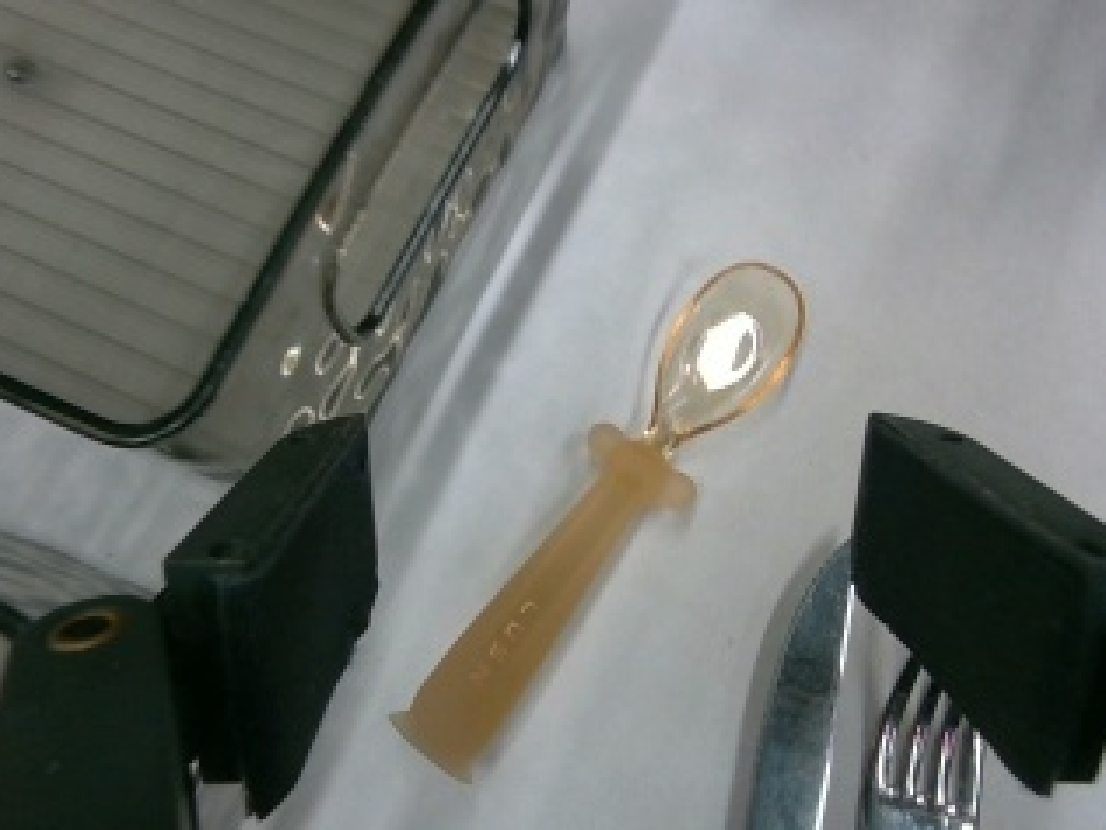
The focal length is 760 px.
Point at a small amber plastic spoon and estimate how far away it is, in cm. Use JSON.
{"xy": [729, 348], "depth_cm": 18.8}
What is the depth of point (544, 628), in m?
0.158
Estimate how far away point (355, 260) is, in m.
0.133
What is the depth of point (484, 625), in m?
0.155
